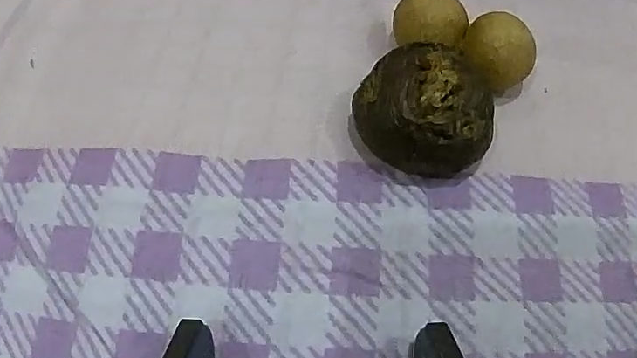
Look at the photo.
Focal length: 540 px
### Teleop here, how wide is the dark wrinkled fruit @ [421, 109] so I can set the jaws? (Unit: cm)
about 3.8 cm

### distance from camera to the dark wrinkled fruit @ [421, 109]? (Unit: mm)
about 133 mm

